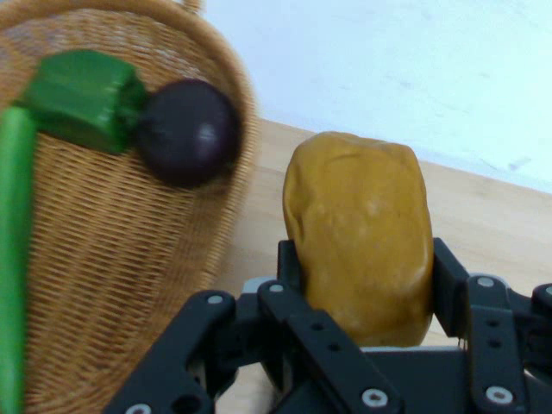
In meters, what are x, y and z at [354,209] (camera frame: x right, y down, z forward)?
(0.026, 0.001, 0.173)

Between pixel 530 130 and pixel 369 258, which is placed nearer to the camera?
pixel 369 258

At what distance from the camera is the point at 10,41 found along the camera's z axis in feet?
1.402

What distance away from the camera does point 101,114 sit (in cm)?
38.3

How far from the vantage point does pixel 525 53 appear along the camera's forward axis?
19.89 inches

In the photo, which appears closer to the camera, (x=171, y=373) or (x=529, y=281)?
(x=171, y=373)

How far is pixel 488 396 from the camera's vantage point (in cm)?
9.3

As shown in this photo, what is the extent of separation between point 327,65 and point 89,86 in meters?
0.218

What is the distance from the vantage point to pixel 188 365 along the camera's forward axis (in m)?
0.114

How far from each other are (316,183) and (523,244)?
0.315 meters

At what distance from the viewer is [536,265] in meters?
0.425

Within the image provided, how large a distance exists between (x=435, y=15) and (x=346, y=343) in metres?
0.482

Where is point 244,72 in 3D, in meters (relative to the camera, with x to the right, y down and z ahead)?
(-0.024, -0.101, 0.394)

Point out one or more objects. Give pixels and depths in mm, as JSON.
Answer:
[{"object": "yellow-brown potato", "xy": [357, 246], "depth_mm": 168}, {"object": "green block", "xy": [82, 99], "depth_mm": 386}, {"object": "dark purple ball", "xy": [189, 131], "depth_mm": 370}]

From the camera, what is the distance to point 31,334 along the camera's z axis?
0.381m

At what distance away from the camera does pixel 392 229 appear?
0.560 ft

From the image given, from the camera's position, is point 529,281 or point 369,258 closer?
point 369,258

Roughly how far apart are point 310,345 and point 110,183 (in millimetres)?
351
